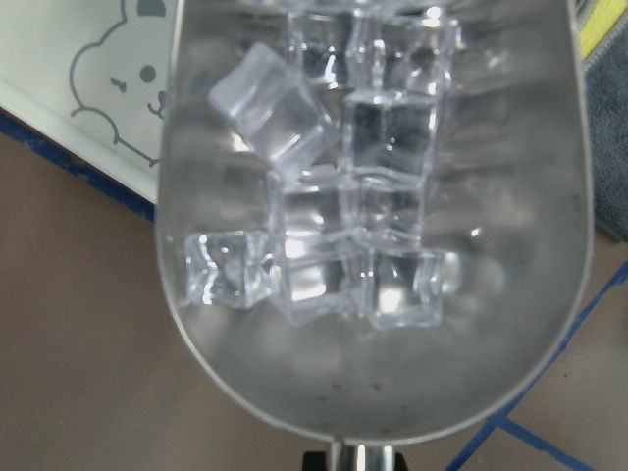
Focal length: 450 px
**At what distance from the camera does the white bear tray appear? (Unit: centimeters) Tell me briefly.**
Around 25.2 cm.

